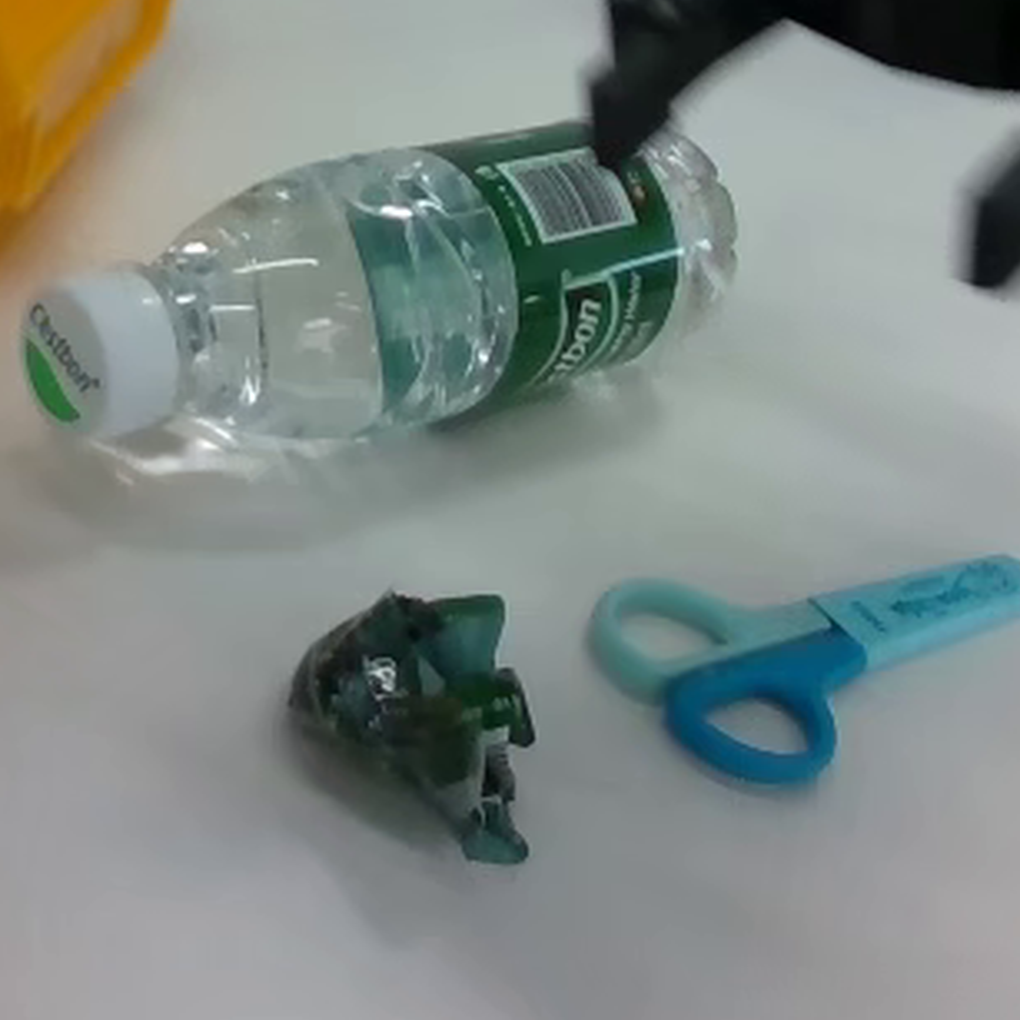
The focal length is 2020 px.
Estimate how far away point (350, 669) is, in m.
0.344
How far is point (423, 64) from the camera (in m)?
0.612
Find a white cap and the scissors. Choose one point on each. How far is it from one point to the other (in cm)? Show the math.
White cap: pixel (98, 343), depth ≈ 37.2 cm
Scissors: pixel (792, 652), depth ≈ 39.9 cm
Offset across the image ≈ 14.8 cm
Depth offset = 39.9 − 37.2 = 2.7 cm
Total distance = √(offset across the image² + depth offset²) = √(14.8² + 2.7²) = 15.0 cm
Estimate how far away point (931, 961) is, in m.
0.349
